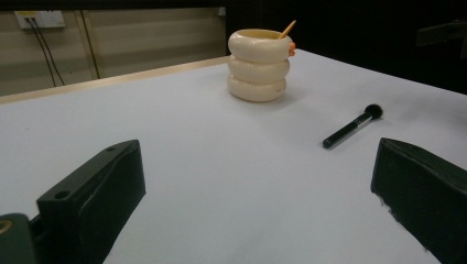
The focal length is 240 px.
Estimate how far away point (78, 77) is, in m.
1.31
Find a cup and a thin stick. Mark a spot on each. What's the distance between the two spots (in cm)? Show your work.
Cup: pixel (258, 63), depth ≈ 35.7 cm
Thin stick: pixel (284, 33), depth ≈ 37.8 cm
Difference across the image ≈ 6.9 cm
Depth difference = 37.8 − 35.7 = 2.1 cm
Distance = √(difference across the image² + depth difference²) = √(6.9² + 2.1²) = 7.2 cm
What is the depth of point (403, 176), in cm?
7.6
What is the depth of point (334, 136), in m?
0.30
